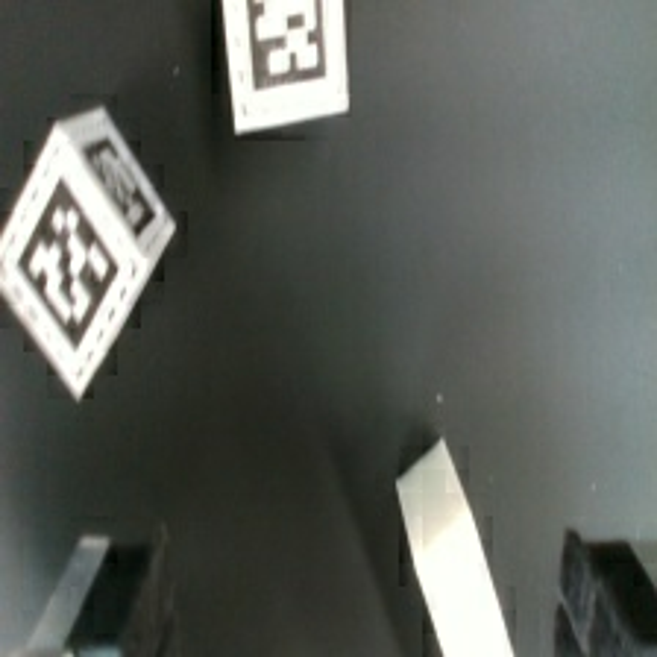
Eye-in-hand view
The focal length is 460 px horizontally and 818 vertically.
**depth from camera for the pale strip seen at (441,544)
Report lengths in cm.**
15.1 centimeters.

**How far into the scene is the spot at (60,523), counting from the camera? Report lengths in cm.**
17.2 centimeters.

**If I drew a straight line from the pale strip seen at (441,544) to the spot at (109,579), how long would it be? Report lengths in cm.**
10.7 centimeters.

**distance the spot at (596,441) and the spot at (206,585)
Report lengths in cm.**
15.6 centimeters.

